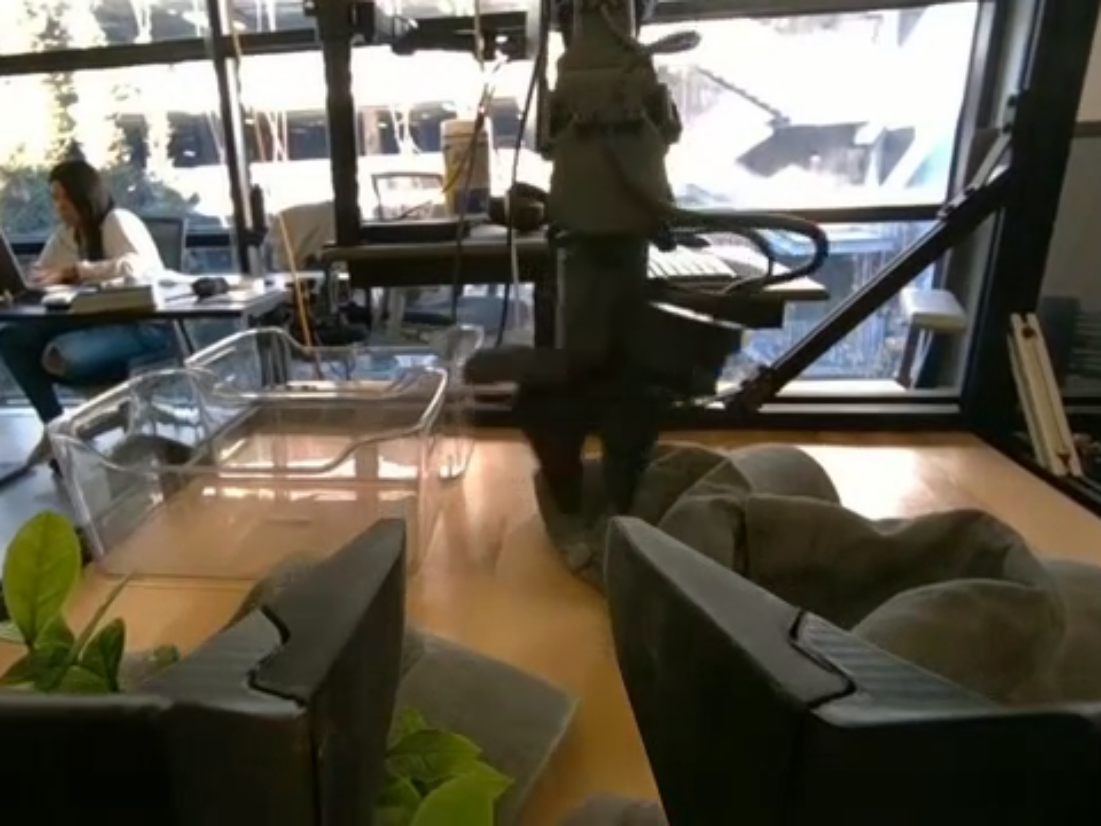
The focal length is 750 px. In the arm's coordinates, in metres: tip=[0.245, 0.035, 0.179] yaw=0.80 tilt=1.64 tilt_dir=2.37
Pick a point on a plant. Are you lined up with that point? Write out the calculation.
Plant: pixel (446, 788)
Going straight down, the gripper lands: below the picture
Error right in the picture ≈ -0.012 m
Error up in the picture ≈ 0.031 m
Picture right, in the arm's axes = (cos(yaw), sin(yaw)) = (cos(0.80), sin(0.80)) = (0.697, 0.717)
Picture up, in the arm's axes = (-sin(yaw), cos(yaw)) = (-0.717, 0.697)
Move = error right × picture right + error up × picture up = -0.012 × (0.697, 0.717) + 0.031 × (-0.717, 0.697) = (-0.031, 0.013) m
Goal = tip + move = (0.245, 0.035) + (-0.031, 0.013) = (0.214, 0.048) m
Length of the move = √((-0.031)² + 0.013²) = 0.034 m
Lined up (within 0.02 m)? 0.034 ≥ 0.02, so no
